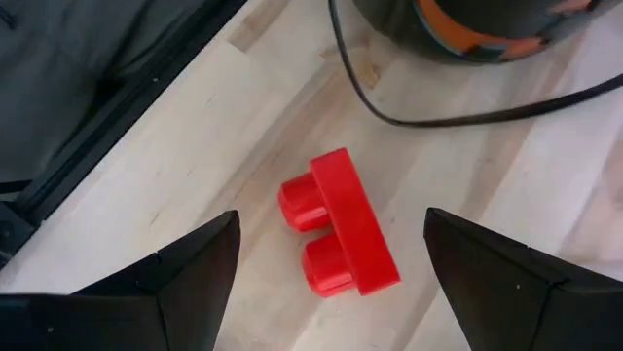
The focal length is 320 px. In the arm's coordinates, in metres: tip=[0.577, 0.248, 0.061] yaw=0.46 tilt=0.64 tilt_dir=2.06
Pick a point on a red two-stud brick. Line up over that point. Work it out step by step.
Red two-stud brick: at (341, 224)
Spot straight below the gripper: (335, 233)
Offset right in the image ≈ 0.002 m
Offset up in the image ≈ 0.004 m
Image right, in the arm's axes = (cos(yaw), sin(yaw)) = (cos(0.46), sin(0.46)) = (0.896, 0.444)
Image up, in the arm's axes = (-sin(yaw), cos(yaw)) = (-0.444, 0.896)
Move = offset right * image right + offset up * image up = 0.002 * (0.896, 0.444) + 0.004 * (-0.444, 0.896) = (0.000, 0.004) m
Goal = tip + move = (0.577, 0.248) + (0.000, 0.004) = (0.577, 0.252) m
Length of the move = sqrt(0.000^2 + 0.004^2) = 0.004 m
Lined up before the move (within 0.02 m)? 0.004 < 0.02, so yes
